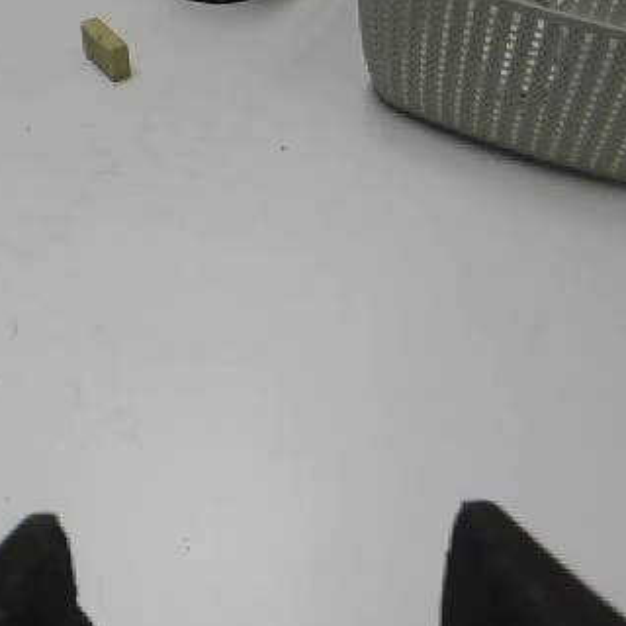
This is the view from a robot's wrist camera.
In the camera's picture, would you move the gripper up or down to point at the basket at <591, 61>?
=> up
For the next grasp on the basket at <591, 61>, shift left or shift right?
=> right
Along the approach direction, how far must the gripper still advance to reach the basket at <591, 61>?
=> 0.354 meters
